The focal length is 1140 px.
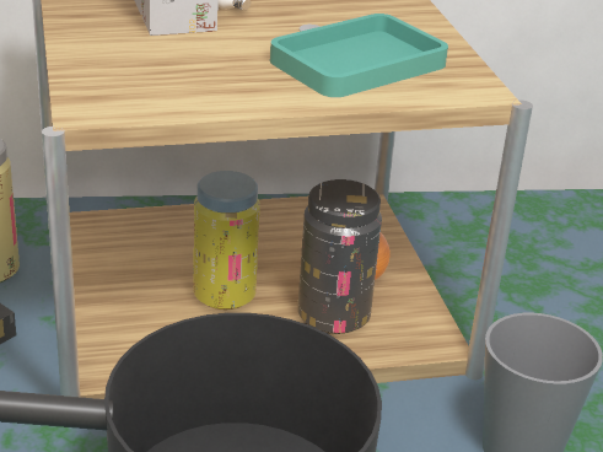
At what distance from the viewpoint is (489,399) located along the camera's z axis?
2.996 feet

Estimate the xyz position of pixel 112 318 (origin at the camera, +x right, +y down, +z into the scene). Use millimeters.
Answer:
(-176, 86, 1048)

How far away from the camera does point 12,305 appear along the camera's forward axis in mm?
1084

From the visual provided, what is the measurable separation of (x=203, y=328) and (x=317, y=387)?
10.3 cm

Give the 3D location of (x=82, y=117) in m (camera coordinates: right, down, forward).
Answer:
(-0.163, -0.081, 0.841)

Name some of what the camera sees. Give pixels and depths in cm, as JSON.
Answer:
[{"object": "tray", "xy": [357, 54], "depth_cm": 95.8}, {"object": "jar", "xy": [226, 240], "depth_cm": 102.3}]

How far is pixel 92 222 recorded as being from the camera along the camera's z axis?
1.188 metres

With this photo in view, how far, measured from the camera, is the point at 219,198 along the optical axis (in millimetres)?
1005

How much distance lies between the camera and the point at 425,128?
890 mm

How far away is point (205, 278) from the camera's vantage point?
1.051 meters

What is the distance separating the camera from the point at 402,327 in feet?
3.496

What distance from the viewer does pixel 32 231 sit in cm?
119.8
